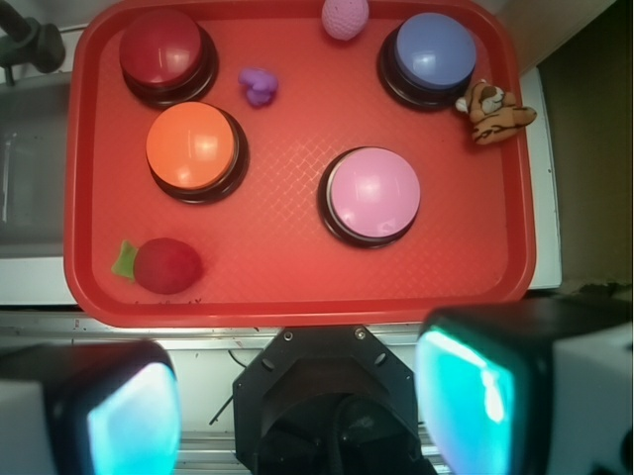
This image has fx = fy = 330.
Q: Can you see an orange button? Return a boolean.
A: true
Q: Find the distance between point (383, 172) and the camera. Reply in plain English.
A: 25.4 centimetres.
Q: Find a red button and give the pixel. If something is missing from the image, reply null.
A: (160, 50)
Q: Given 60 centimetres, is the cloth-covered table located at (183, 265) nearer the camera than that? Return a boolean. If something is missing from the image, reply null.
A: null
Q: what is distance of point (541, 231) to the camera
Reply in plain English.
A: Somewhere near 29.6 centimetres.
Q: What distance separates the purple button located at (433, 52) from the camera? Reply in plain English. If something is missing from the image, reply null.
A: Its depth is about 26.2 centimetres.
